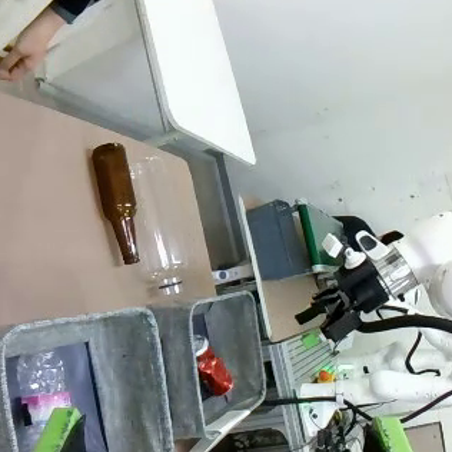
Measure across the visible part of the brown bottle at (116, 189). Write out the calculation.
Real span ≈ 19.6 cm
Edge pixels: (107, 145), (131, 264)
Apparent span = √((131 − 107)² + (264 − 145)²) = 121 px
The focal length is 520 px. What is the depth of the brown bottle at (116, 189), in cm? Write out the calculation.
Depth = focal length × real span ÷ apparent span = 520 × 19.6 ÷ 121 = 84.2 cm
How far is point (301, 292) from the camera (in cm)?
222.9
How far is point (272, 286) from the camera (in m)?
2.021
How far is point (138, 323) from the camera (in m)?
0.683
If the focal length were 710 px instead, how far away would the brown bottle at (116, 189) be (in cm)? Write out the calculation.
Depth = focal length × real span ÷ apparent span = 710 × 19.6 ÷ 121 = 115.0 cm
